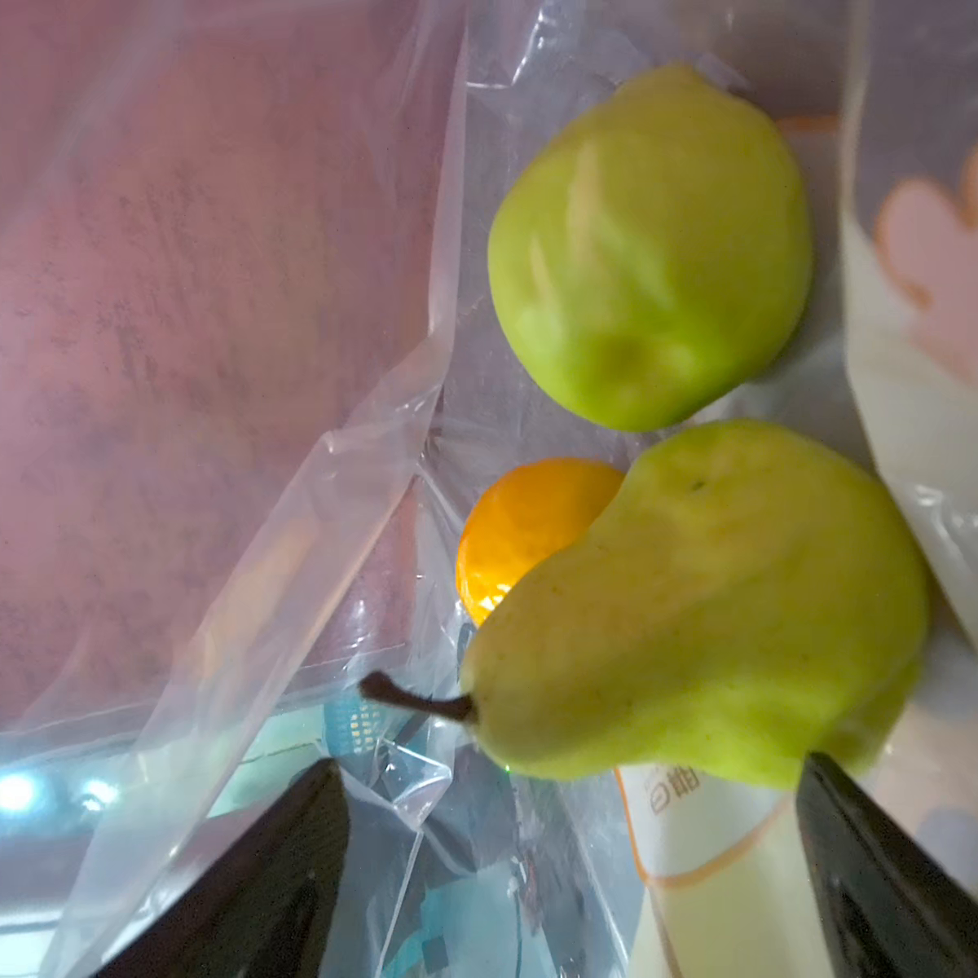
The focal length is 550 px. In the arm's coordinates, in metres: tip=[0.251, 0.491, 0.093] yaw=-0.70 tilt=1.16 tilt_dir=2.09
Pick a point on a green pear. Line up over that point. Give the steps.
Green pear: pixel (707, 609)
Spot straight below the gripper: (741, 736)
Gap right in the image ≈ -0.001 m
Gap up in the image ≈ 0.026 m
Image right, in the arm's axes = (cos(yaw), sin(yaw)) = (cos(-0.70), sin(-0.70)) = (0.765, -0.644)
Image up, in the arm's axes = (-sin(yaw), cos(yaw)) = (0.644, 0.765)
Move = gap right × image right + gap up × image up = -0.001 × (0.765, -0.644) + 0.026 × (0.644, 0.765) = (0.016, 0.021) m
Target = tip + move = (0.251, 0.491) + (0.016, 0.021) = (0.267, 0.512) m
Distance to move = √(0.016² + 0.021²) = 0.026 m
Lined up before the move (within 0.02 m)? 0.026 ≥ 0.02, so no
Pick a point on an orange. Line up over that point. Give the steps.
Orange: pixel (528, 523)
Spot straight below the gripper: (741, 736)
Gap right in the image ≈ -0.078 m
Gap up in the image ≈ 0.027 m
Image right, in the arm's axes = (cos(yaw), sin(yaw)) = (cos(-0.70), sin(-0.70)) = (0.765, -0.644)
Image up, in the arm's axes = (-sin(yaw), cos(yaw)) = (0.644, 0.765)
Move = gap right × image right + gap up × image up = -0.078 × (0.765, -0.644) + 0.027 × (0.644, 0.765) = (-0.042, 0.071) m
Target = tip + move = (0.251, 0.491) + (-0.042, 0.071) = (0.209, 0.562) m
Distance to move = √((-0.042)² + 0.071²) = 0.082 m
Lined up before the move (within 0.02 m)? 0.082 ≥ 0.02, so no
